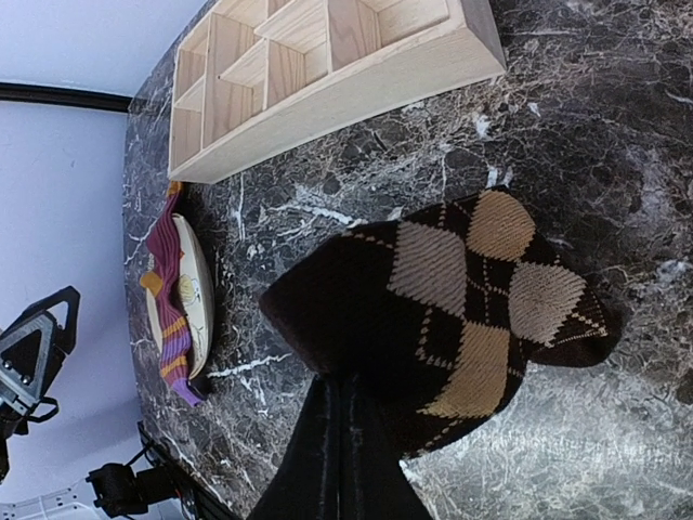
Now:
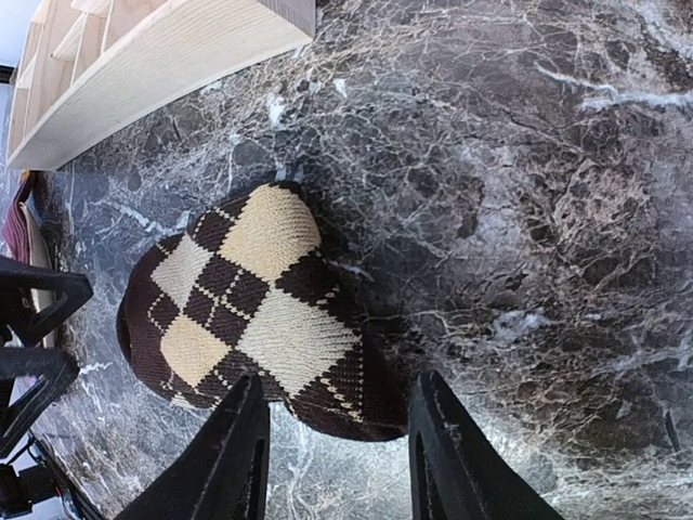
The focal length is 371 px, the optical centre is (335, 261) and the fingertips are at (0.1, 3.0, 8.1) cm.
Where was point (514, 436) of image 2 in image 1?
[675, 355]
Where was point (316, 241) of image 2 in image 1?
[532, 222]
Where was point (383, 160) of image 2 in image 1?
[574, 162]
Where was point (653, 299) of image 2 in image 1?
out of view
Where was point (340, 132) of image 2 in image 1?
[539, 142]
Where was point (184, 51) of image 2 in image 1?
[410, 75]
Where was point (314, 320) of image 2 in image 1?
[558, 274]
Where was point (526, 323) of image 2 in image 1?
[678, 268]
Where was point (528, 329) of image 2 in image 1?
[680, 273]
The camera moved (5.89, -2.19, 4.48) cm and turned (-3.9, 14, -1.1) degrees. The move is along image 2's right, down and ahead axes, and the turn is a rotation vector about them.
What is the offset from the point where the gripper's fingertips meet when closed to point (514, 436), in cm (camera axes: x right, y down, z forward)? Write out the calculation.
Match in image 1: (675, 355)
Lens distortion: too large to triangulate
Depth ≈ 10.3 cm
Right of the camera ≈ 5.9 cm
Down from the camera ≈ 5.7 cm
From the fingertips = (right, down, depth) - fingertips = (5.9, 5.7, 10.3) - (0.1, 3.0, 8.1) = (5.8, 2.7, 2.2) cm
If I closed now, would that point be between the fingertips? no
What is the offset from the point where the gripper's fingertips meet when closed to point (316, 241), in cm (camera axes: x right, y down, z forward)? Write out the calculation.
Match in image 1: (532, 222)
Lens distortion: too large to triangulate
Depth ≈ 12.3 cm
Right of the camera = (x - centre x) × depth / focal length = (316 - 335) × 12.3 / 371 = -0.6 cm
Down from the camera = (y - centre y) × depth / focal length = (241 - 261) × 12.3 / 371 = -0.7 cm
From the fingertips = (right, down, depth) - fingertips = (-0.6, -0.7, 12.3) - (0.1, 3.0, 8.1) = (-0.7, -3.7, 4.2) cm
If I closed now, would that point be between the fingertips? no
